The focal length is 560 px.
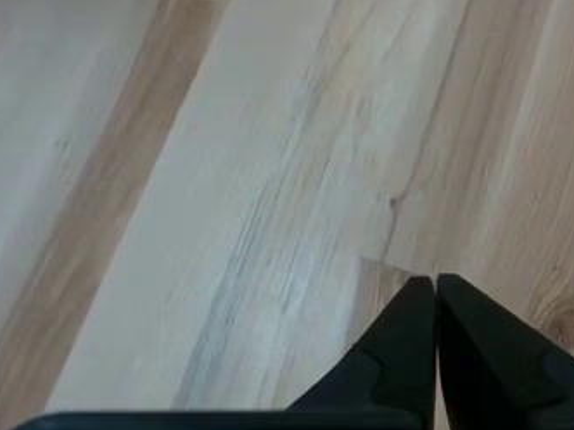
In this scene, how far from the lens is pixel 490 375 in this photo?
6.7cm

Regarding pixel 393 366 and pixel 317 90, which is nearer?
pixel 393 366

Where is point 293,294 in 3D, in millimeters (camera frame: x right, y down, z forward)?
(3, 30, 213)

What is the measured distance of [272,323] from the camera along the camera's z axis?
21.2 centimetres

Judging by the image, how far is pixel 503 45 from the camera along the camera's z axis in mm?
218

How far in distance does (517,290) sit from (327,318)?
7.1 centimetres

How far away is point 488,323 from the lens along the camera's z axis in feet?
0.259

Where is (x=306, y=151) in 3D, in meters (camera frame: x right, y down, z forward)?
(0.008, -0.025, 0.225)

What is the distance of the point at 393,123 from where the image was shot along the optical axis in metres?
0.220

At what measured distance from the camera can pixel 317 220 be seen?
21.8 cm

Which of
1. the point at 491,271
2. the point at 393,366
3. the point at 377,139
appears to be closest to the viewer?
the point at 393,366

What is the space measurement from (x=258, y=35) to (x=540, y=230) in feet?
0.463

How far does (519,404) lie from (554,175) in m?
0.169

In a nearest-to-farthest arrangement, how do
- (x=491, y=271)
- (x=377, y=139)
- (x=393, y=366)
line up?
(x=393, y=366) → (x=491, y=271) → (x=377, y=139)

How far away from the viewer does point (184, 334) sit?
0.218 metres

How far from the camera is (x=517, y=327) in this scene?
0.077 m

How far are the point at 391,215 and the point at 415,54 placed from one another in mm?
69

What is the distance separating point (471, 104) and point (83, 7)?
0.173 meters

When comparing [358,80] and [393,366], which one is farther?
[358,80]

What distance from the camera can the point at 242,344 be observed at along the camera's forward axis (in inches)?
8.37

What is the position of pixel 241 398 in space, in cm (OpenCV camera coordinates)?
(-1.6, 6.6, 20.8)

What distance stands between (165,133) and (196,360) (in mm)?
91
